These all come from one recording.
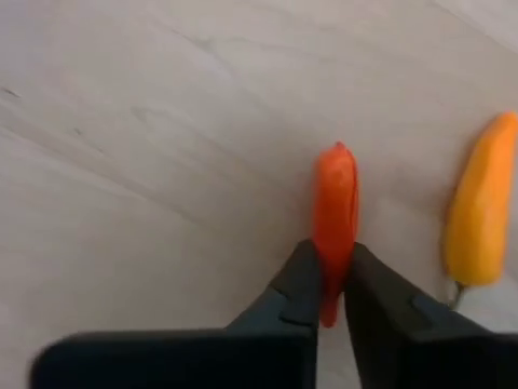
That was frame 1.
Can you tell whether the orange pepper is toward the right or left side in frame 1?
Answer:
right
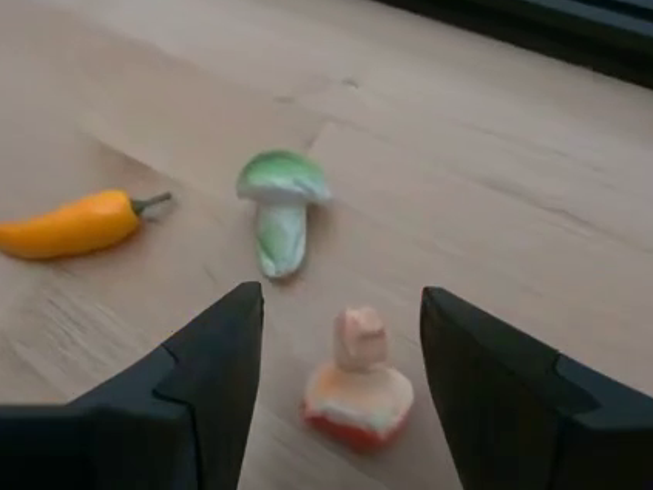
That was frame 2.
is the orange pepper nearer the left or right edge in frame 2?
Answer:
left
